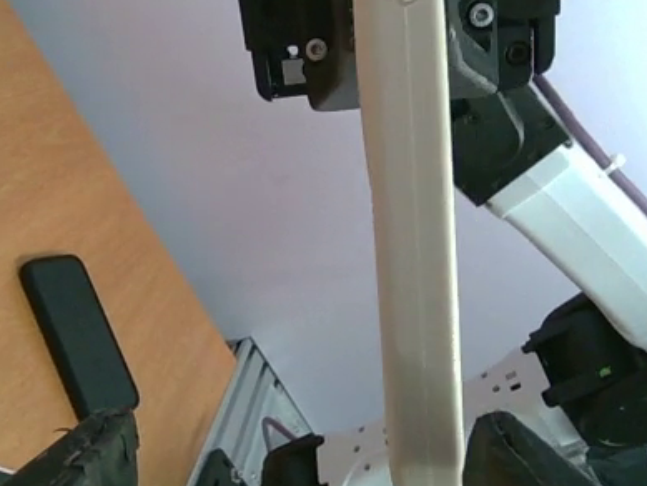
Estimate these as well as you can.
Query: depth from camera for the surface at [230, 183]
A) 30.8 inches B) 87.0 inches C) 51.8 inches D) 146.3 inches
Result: A) 30.8 inches
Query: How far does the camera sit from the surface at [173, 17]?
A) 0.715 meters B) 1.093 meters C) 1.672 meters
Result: A) 0.715 meters
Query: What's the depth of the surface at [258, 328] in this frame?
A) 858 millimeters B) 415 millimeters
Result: A) 858 millimeters
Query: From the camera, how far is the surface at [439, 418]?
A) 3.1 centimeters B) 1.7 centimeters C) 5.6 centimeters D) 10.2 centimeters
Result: D) 10.2 centimeters
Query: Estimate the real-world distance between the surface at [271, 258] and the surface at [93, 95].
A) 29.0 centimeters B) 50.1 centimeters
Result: A) 29.0 centimeters
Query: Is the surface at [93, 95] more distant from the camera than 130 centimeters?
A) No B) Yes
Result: A) No
